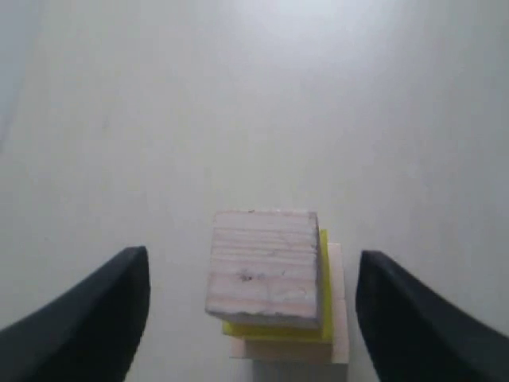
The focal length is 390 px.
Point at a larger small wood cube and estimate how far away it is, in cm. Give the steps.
Position in the image: (266, 264)
Opposite edges: (210, 267), (320, 270)
Size in pixels = √((320 − 210)² + (270 − 267)²) = 110 px
Physical size ≈ 5.0 cm
Depth = focal length × physical size ÷ size in pixels = 390 × 5.0 ÷ 110 = 17.7 cm
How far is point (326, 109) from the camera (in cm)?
42.7
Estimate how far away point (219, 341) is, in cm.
34.7
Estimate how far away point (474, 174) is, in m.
0.366
